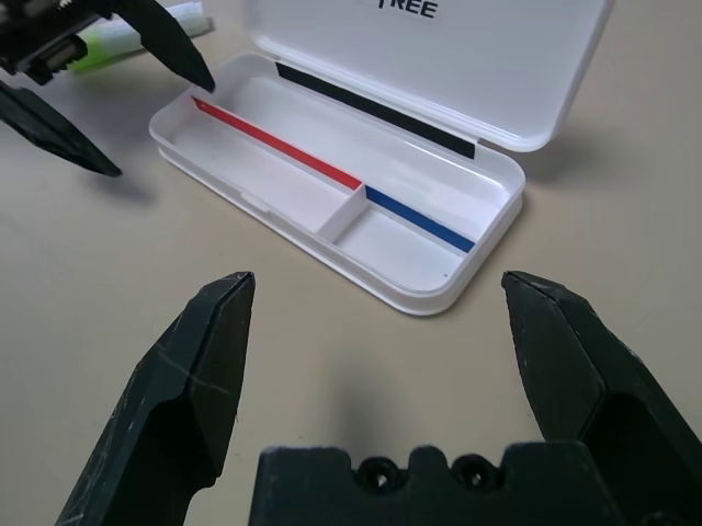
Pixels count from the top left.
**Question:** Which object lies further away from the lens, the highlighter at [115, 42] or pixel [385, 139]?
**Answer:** The highlighter at [115, 42].

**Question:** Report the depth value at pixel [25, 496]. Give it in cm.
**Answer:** 15.7 cm.

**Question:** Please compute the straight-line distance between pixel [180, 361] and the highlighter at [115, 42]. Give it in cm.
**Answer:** 32.0 cm.

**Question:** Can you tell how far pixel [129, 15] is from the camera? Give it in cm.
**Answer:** 22.8 cm.

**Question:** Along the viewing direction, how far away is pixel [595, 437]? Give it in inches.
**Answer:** 3.1 in.

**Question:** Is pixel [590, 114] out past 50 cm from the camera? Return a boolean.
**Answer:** False

